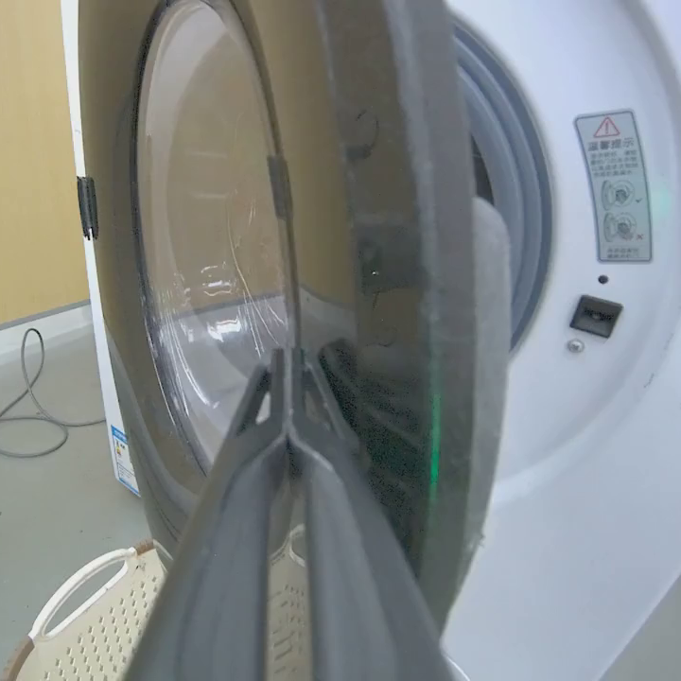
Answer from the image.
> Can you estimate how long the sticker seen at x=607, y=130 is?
81 mm.
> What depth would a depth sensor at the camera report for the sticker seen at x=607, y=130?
240 mm.
